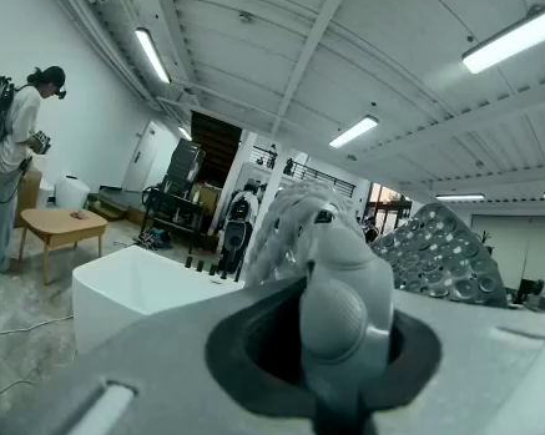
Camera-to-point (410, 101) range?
149 cm
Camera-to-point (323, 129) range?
299 cm
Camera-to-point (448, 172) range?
254 cm
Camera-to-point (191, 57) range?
215 cm
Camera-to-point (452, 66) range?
82 cm
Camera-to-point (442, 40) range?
67 cm
